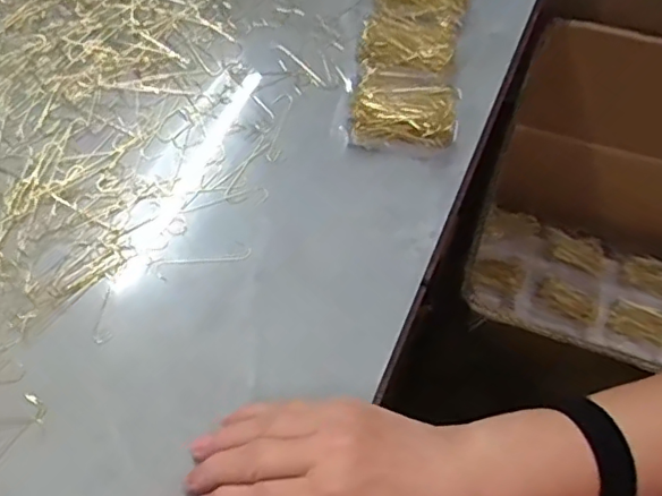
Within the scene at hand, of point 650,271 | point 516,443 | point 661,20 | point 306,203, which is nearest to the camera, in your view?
point 516,443

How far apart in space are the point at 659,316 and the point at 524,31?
17.92 inches

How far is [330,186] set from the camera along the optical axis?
1.439 feet

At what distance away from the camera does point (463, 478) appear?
1.053 feet

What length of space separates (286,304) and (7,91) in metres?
0.278

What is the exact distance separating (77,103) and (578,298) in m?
0.631

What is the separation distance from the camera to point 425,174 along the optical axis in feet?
1.479

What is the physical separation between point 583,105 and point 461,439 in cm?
49.7

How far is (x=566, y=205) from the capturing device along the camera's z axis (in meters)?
0.869

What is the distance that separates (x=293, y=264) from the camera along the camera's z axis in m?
0.413

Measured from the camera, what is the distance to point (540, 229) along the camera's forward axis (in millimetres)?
876

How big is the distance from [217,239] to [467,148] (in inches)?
7.22

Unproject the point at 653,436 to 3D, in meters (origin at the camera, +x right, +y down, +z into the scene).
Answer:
(0.169, 0.099, 0.356)

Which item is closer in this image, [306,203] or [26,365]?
[26,365]

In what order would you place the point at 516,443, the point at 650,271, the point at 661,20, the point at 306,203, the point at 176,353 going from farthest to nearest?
1. the point at 650,271
2. the point at 661,20
3. the point at 306,203
4. the point at 176,353
5. the point at 516,443

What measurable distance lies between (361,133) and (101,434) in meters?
0.262

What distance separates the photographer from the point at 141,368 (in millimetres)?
376

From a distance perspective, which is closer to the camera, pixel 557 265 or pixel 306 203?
pixel 306 203

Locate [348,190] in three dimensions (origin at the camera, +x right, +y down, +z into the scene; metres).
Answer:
(0.011, -0.039, 0.439)

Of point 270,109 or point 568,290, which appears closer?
point 270,109

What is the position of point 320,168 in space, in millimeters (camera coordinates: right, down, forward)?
(-8, -55, 448)

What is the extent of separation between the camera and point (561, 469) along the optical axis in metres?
0.332

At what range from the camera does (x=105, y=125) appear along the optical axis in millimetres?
466
